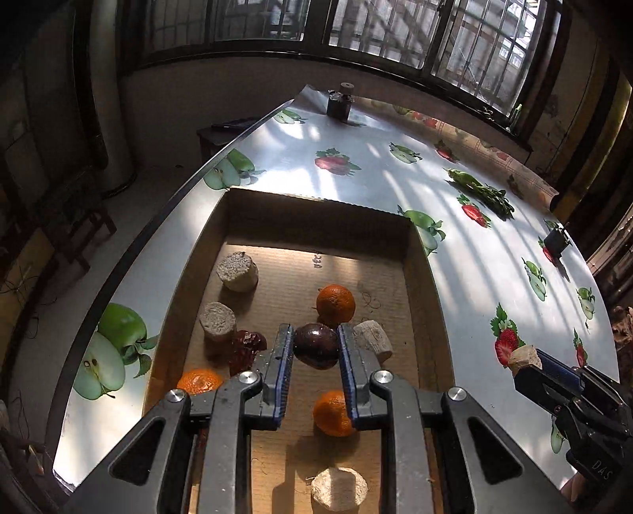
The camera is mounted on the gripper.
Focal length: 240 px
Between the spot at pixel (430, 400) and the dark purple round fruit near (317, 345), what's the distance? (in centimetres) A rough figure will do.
6 cm
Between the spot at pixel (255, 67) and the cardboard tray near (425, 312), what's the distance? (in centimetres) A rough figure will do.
137 cm
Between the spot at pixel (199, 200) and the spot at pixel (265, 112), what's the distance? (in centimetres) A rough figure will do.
120 cm
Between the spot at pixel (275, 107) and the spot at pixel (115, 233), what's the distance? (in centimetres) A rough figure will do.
119 cm
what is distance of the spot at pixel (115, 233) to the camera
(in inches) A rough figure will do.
43 in
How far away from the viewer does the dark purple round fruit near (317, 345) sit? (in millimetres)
111 mm
